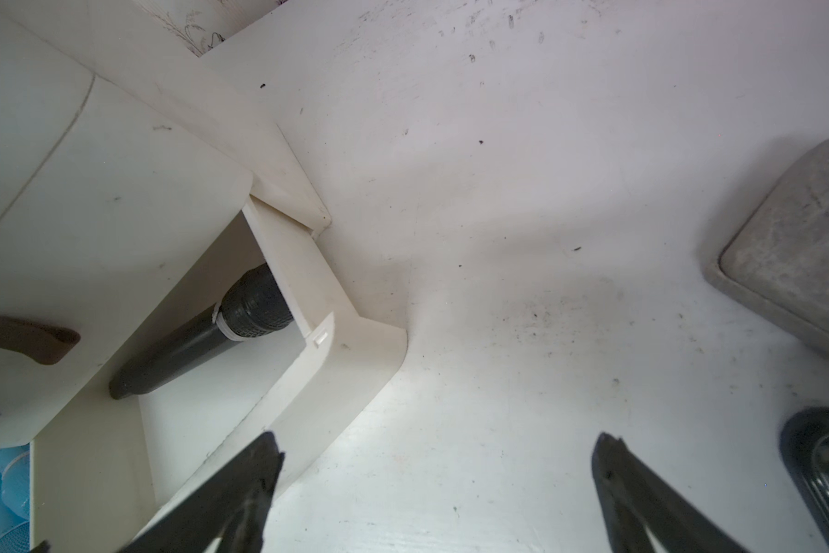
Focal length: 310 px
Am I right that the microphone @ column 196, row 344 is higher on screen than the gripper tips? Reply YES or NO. YES
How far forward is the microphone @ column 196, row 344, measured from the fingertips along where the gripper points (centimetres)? 12.5
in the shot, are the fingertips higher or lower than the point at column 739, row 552 higher
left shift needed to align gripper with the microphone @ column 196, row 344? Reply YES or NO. YES
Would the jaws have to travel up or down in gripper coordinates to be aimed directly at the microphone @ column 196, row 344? down
